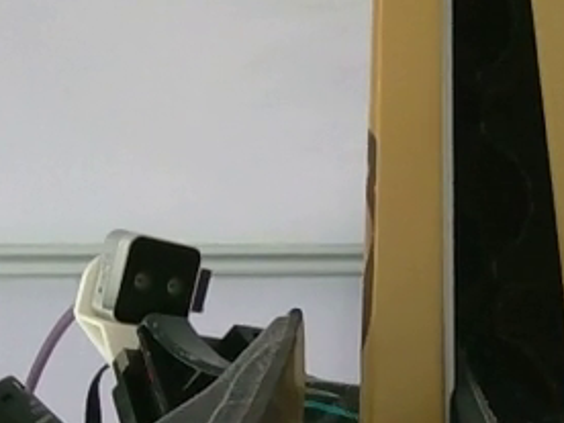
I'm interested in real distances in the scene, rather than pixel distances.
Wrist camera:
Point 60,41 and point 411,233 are 16.6 in apart.
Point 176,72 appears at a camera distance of 20.4 in.
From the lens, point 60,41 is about 19.3 in away.
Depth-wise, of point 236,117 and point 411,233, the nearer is point 411,233.
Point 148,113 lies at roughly 22.5 in from the camera.
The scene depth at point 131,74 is 20.6 in.
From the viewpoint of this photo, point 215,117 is 22.7 in away.
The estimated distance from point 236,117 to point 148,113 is 2.4 in.
